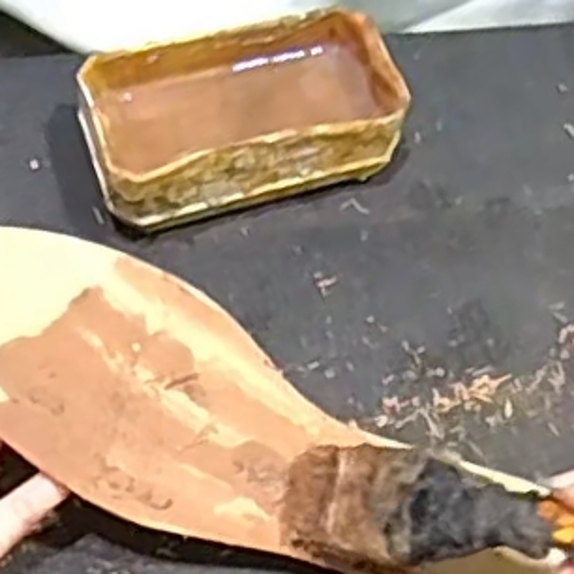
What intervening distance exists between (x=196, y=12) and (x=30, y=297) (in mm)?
278

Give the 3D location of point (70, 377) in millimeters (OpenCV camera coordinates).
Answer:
(-76, 32, 375)

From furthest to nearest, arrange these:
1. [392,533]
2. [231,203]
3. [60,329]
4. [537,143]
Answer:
[537,143] > [231,203] > [60,329] > [392,533]

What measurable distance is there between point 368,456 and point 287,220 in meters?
0.133

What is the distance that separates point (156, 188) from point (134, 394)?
0.284 ft

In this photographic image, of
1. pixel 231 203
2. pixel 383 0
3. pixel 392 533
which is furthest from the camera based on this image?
pixel 383 0

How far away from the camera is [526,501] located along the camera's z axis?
0.325 metres

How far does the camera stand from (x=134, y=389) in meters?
0.378

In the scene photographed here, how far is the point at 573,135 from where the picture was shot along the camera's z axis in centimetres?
49.5

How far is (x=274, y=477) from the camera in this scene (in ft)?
1.248

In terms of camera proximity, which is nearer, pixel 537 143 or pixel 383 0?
pixel 537 143

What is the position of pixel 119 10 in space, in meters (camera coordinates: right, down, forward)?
(-0.090, -0.147, 0.590)

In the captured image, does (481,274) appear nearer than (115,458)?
No

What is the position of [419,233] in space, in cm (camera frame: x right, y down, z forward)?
(5.7, -2.3, 47.3)

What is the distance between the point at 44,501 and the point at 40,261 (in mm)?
87

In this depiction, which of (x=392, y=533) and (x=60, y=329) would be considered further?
(x=60, y=329)

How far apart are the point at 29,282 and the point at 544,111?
0.248 metres

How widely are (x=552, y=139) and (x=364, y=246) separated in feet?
0.327

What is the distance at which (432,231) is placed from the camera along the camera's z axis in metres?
0.474

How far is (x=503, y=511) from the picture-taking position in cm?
32.7

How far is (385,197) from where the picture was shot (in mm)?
471

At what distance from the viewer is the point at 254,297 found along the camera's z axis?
1.504 feet

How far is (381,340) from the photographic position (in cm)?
46.6
